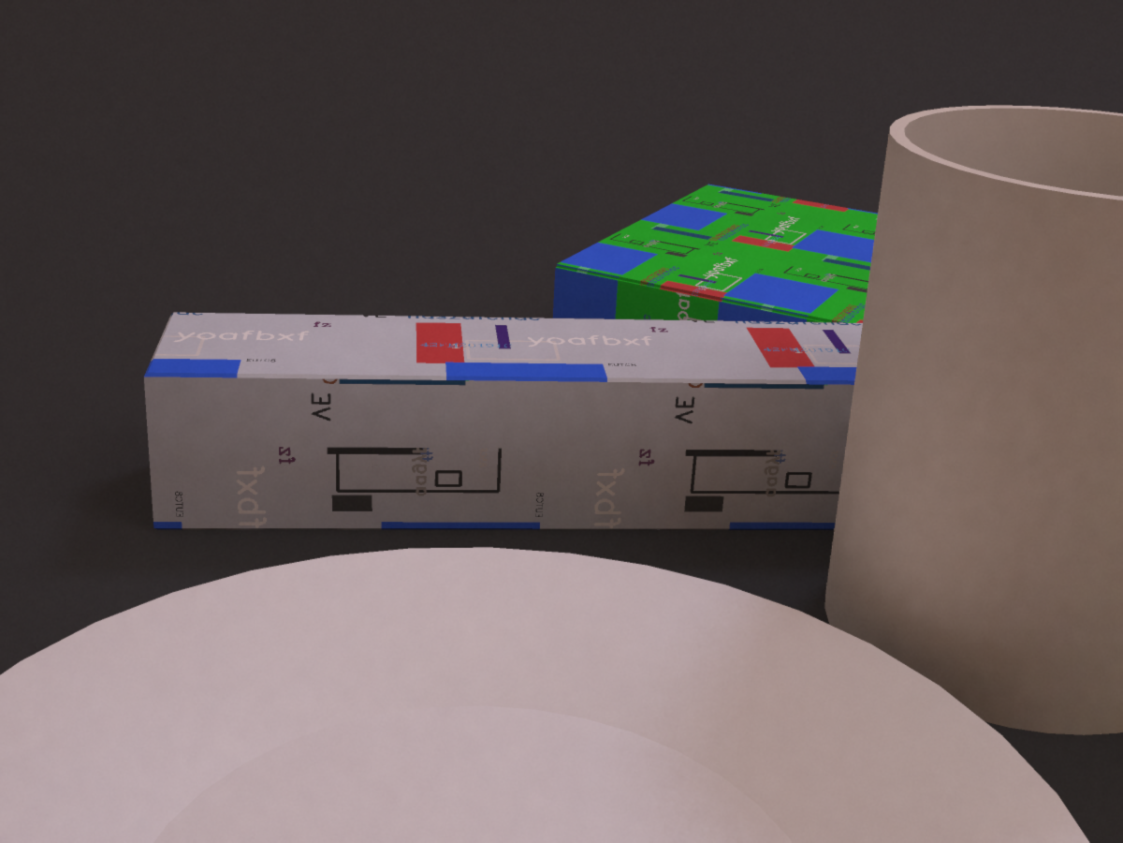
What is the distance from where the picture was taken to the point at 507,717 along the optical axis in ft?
0.970

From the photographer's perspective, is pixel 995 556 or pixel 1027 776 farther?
pixel 995 556

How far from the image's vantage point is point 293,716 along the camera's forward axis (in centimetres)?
29.0

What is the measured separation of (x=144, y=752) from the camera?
0.892 ft

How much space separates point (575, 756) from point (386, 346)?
0.433 feet

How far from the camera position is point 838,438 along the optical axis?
14.79 inches

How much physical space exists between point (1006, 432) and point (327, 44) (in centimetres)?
81.9

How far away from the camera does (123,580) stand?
0.346 meters

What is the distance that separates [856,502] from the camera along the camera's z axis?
32.4cm

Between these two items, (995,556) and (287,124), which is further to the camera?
(287,124)

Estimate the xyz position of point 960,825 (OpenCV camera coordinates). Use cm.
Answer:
(6.9, 7.0, 25.8)

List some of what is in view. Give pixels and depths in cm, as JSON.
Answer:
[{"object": "box", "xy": [497, 422], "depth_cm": 36.5}]

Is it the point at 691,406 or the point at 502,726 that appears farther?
the point at 691,406

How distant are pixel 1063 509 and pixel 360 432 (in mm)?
165

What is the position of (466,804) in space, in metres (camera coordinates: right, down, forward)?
(-0.017, 0.069, 0.270)

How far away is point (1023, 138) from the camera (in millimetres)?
342

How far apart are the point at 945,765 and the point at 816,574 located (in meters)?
0.096

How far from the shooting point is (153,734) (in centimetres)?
27.6
